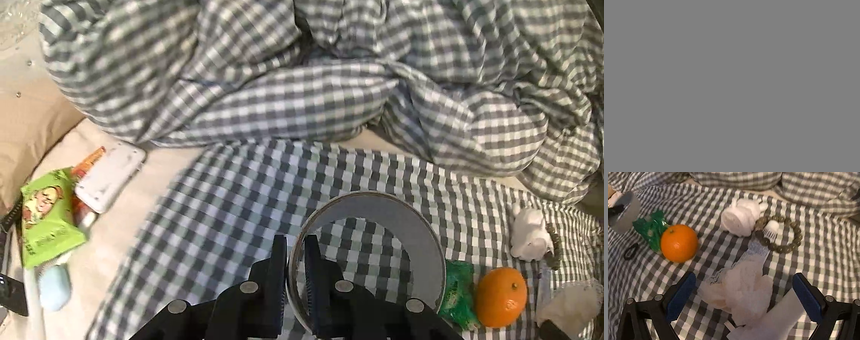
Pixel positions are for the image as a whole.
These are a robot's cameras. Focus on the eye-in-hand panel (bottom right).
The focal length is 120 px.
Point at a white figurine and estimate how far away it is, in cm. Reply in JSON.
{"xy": [741, 219], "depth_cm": 15.5}
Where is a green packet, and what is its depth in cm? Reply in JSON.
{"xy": [648, 228], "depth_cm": 15.2}
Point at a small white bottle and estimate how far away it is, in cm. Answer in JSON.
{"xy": [771, 230], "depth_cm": 17.3}
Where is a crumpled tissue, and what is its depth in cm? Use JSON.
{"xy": [747, 290], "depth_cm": 10.4}
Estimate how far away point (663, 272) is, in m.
0.14
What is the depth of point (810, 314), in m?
0.06
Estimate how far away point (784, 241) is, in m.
0.17
